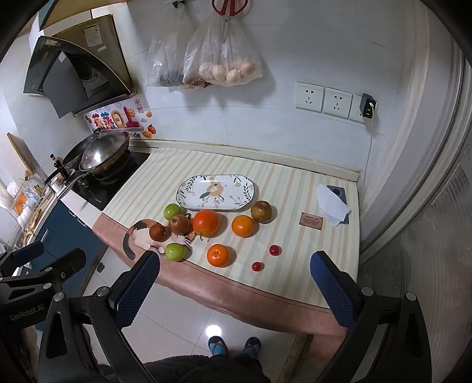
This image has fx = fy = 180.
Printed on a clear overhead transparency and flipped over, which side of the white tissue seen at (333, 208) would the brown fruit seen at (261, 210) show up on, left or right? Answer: Right.
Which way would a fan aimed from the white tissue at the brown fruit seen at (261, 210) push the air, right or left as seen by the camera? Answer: Left.
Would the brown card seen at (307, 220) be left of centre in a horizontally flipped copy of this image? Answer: Yes.
